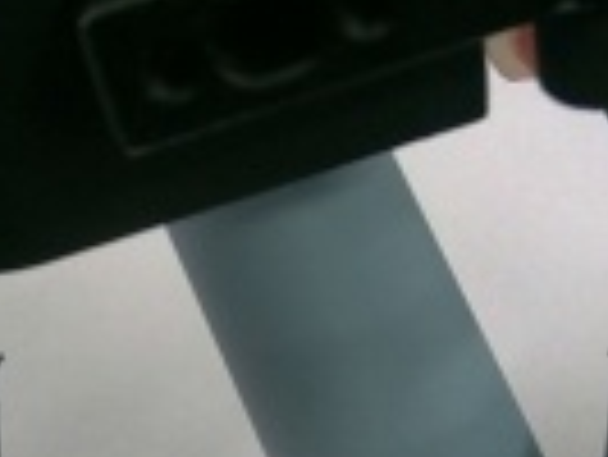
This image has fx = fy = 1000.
The spot at <372, 189> sits 8.2 centimetres from the camera.
The direct distance between the spot at <25, 399> and the spot at <587, 171> works out to 22.2 centimetres.
Measured from the camera, the spot at <249, 454> is 19.3 centimetres away.
